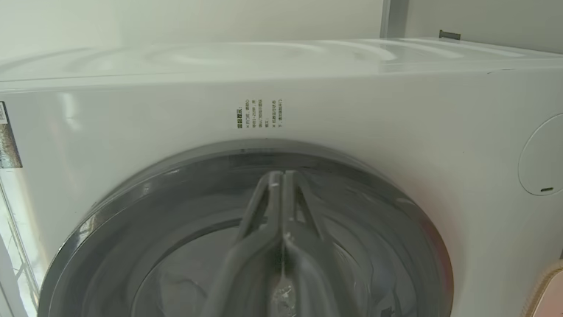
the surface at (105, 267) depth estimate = 399mm
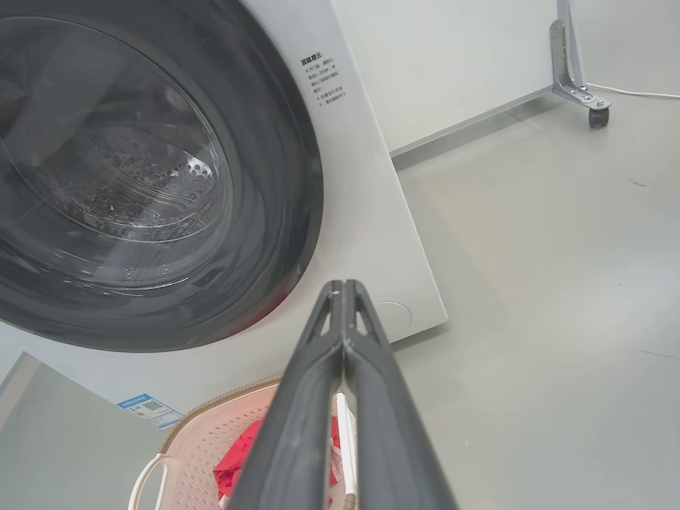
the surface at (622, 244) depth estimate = 583mm
